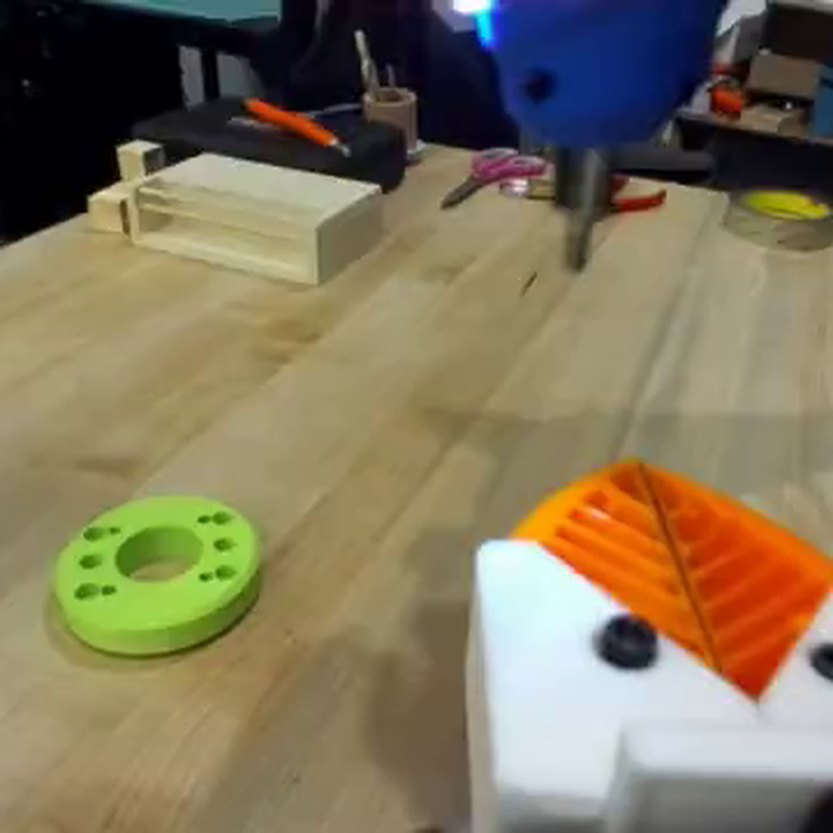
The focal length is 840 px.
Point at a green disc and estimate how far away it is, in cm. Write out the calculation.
Location: (158, 565)
Opposite edges: (54, 576), (257, 576)
Apparent size = 257 - 54 = 203 px
Actual size ≈ 8.6 cm
Distance from the camera = focal length * actual size / apparent size = 840 * 8.6 / 203 = 35.6 cm
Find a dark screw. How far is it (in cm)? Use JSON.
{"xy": [625, 637], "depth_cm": 11.2}
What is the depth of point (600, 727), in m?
0.099
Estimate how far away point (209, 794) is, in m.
0.303
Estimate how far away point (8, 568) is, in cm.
39.3
